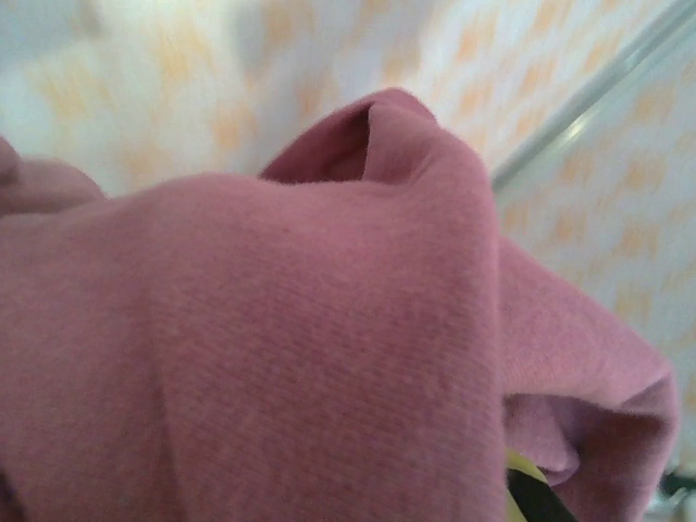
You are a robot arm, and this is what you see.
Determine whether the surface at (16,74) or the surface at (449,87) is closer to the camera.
the surface at (16,74)

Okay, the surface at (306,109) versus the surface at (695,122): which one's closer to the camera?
the surface at (306,109)

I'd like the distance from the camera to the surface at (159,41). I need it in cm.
33.8 cm

